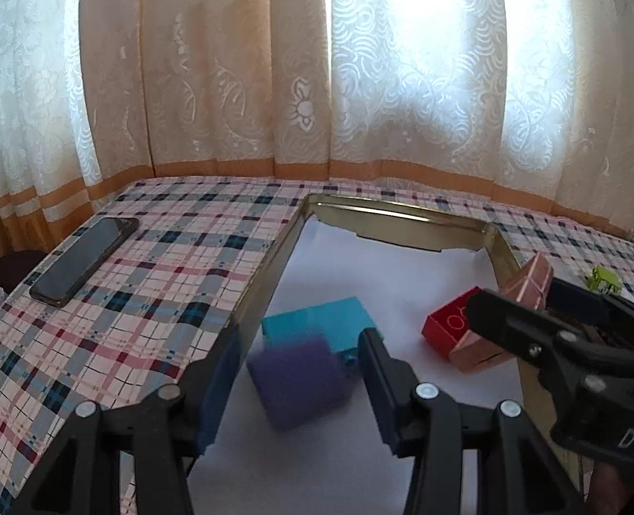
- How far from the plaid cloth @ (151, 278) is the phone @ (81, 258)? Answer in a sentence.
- As the crow flies, the phone @ (81, 258) to the plaid cloth @ (151, 278) is 0.110 meters.
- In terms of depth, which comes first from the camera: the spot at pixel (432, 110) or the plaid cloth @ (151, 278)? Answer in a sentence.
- For the spot at pixel (432, 110) versus the plaid cloth @ (151, 278), closer to the camera is the plaid cloth @ (151, 278).
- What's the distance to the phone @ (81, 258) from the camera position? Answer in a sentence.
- Seen from the camera, the phone @ (81, 258) lies at a depth of 0.254 meters.
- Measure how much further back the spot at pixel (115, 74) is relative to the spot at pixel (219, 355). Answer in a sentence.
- The camera's distance to the spot at pixel (115, 74) is greater than its distance to the spot at pixel (219, 355) by 0.232 meters.
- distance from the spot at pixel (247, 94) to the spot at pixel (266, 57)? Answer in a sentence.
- The vector from the spot at pixel (247, 94) to the spot at pixel (266, 57) has a length of 0.065 meters.
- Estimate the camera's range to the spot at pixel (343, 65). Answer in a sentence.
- The z-distance from the camera to the spot at pixel (343, 65) is 0.327 meters.
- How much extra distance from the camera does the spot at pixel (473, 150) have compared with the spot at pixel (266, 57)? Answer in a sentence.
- Along the optical axis, the spot at pixel (473, 150) is offset behind the spot at pixel (266, 57) by 0.051 meters.
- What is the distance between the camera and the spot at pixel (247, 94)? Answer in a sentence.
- Relative to the camera, the spot at pixel (247, 94) sits at a depth of 0.377 meters.
